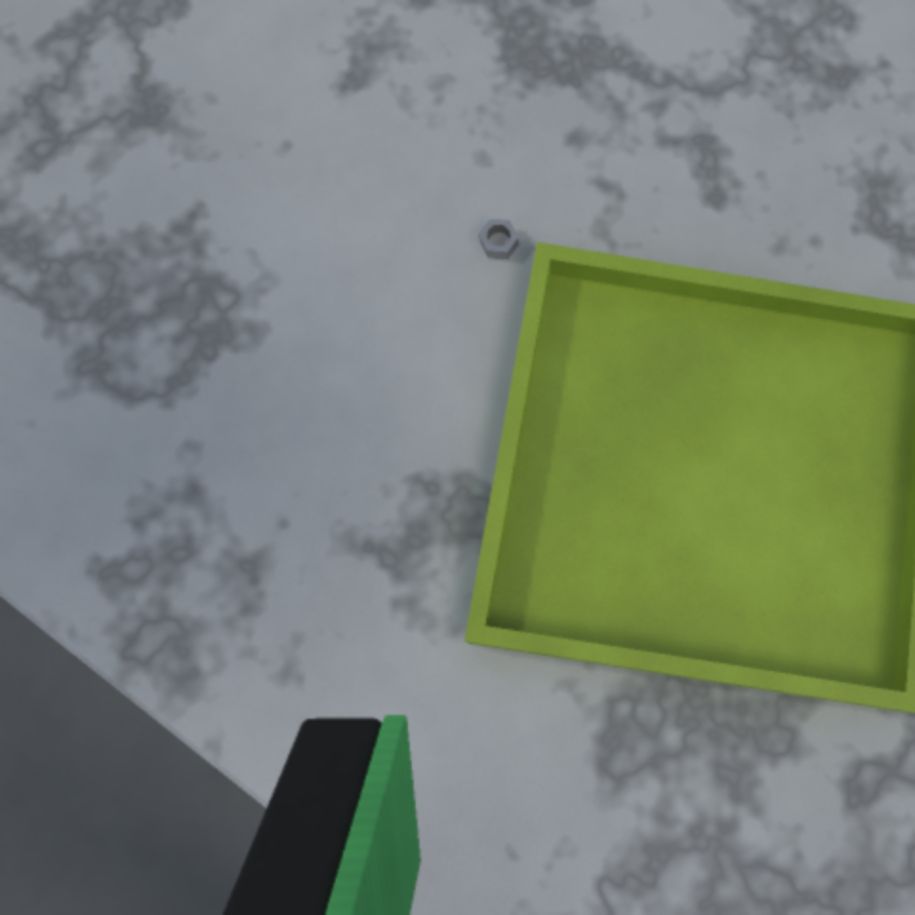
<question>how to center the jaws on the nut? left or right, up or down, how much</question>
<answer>Slide 44mm left and 1mm up.</answer>
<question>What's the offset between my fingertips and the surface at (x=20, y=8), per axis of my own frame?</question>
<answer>Roughly 229mm left, 77mm up and 347mm forward.</answer>
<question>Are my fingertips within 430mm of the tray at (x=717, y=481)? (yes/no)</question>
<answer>yes</answer>
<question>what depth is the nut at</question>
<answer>That's 366mm.</answer>
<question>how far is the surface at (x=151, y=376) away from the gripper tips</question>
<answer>approx 312mm</answer>
